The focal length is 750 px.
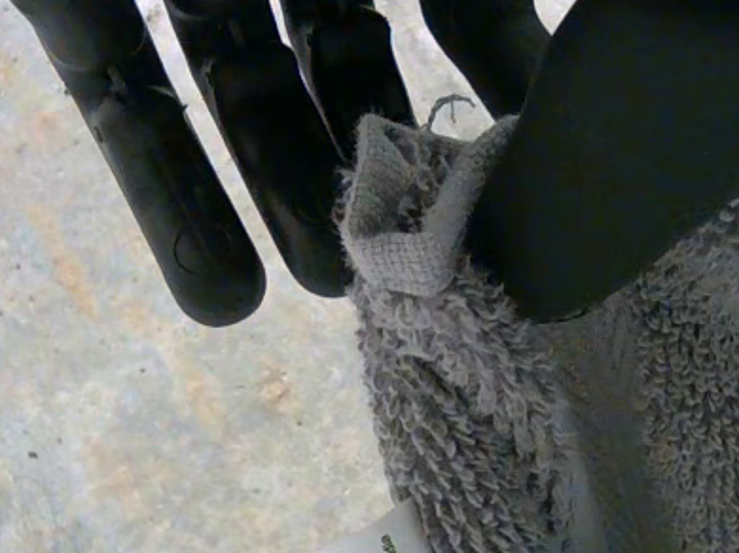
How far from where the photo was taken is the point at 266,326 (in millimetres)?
656

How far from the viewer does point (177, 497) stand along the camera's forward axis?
623 mm

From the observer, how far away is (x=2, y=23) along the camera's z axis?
0.720 meters

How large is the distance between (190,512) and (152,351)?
13.9cm

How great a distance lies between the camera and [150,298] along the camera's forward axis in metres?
0.662

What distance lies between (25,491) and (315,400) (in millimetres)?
246

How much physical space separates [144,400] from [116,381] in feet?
0.097

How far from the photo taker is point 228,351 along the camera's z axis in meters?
0.651

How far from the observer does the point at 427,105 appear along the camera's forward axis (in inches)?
27.83

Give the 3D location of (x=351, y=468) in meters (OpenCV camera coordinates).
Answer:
(-0.015, 0.163, 0.627)

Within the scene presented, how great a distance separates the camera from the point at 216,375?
647mm

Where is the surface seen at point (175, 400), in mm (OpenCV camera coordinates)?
(-164, 106, 642)

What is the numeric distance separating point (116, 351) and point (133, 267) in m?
0.074

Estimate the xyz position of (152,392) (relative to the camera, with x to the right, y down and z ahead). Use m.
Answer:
(-0.183, 0.099, 0.643)

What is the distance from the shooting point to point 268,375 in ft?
2.120

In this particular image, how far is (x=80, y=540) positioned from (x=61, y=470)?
0.195 feet

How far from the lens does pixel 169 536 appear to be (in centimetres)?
61.6

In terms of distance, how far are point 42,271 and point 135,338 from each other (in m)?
0.101
